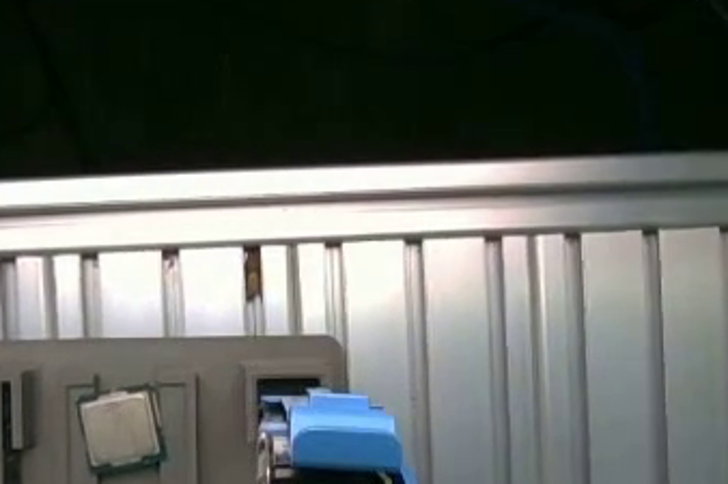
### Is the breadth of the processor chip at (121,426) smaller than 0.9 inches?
no

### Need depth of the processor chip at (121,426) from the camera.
15.7 inches

